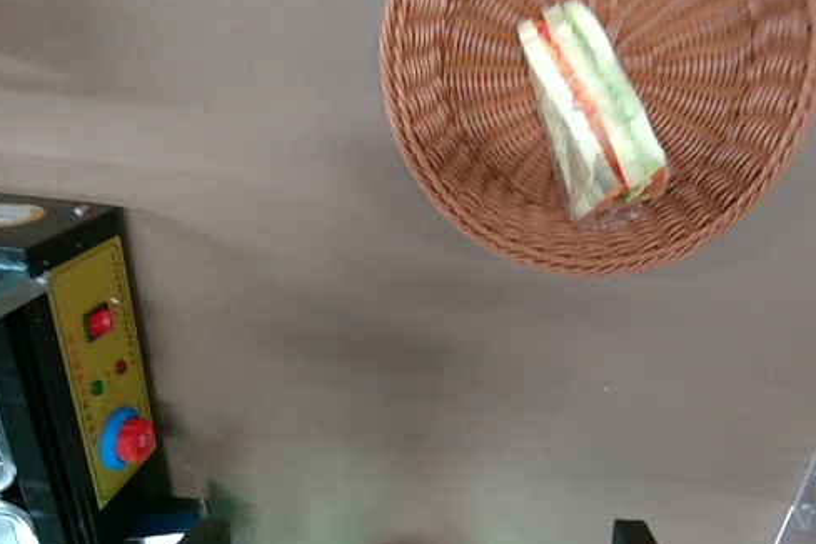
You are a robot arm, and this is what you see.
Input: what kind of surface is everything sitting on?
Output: It's a plain, smooth greyish-beige surface.
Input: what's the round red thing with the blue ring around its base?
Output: It's a control knob on the machine's yellow panel.
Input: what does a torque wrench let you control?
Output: how tightly a bolt is turned
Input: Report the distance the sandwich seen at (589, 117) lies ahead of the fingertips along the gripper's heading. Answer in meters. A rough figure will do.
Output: 0.27
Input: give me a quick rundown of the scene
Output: A round brown wicker basket at the top right holds a wrapped sandwich. On the left is a black machine with a yellow control panel that has a red switch and a red knob. The middle of the surface is mostly empty.
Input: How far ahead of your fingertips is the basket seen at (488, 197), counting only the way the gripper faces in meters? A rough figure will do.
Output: 0.36
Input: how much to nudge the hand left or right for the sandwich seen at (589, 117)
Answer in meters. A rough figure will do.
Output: right by 0.09
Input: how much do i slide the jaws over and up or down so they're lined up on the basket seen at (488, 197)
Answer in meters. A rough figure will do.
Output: right by 0.02 and up by 0.09
